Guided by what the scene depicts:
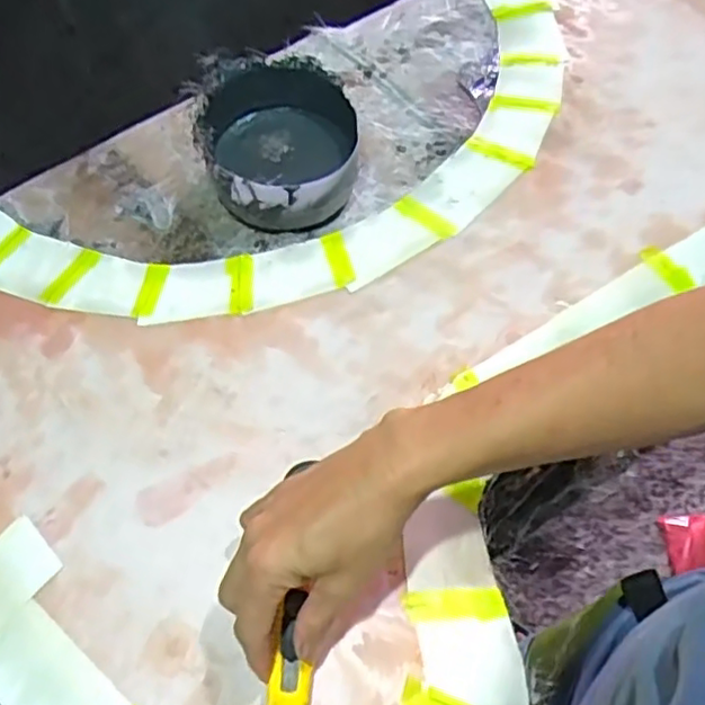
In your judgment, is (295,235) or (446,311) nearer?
(446,311)

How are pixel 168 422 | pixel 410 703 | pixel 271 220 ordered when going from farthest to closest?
pixel 271 220
pixel 168 422
pixel 410 703

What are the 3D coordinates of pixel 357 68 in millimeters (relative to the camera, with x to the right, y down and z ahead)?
(6, -359, 880)

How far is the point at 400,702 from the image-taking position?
0.406 m

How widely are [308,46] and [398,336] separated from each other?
534mm

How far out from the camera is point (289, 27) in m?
1.521

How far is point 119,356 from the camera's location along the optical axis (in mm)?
518

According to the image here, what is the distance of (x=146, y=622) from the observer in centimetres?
43.0

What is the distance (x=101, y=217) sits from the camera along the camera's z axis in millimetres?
799

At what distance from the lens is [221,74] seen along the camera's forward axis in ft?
2.444

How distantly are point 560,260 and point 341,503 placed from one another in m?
0.295

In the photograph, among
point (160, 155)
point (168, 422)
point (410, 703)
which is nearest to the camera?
point (410, 703)

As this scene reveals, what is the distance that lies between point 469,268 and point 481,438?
220 mm

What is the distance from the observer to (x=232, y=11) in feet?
4.756

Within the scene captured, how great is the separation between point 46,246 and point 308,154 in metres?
0.324

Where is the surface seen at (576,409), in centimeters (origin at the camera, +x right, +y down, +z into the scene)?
(11.4, 2.9, 35.5)

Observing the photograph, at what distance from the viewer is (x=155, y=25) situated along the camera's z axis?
4.116ft

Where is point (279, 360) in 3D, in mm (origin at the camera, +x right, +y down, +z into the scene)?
(-53, 6, 512)

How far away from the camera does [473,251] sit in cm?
55.1

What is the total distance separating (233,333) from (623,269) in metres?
0.306

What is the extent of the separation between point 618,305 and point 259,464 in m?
0.291

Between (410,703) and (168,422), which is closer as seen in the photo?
(410,703)

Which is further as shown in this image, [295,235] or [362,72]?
[362,72]
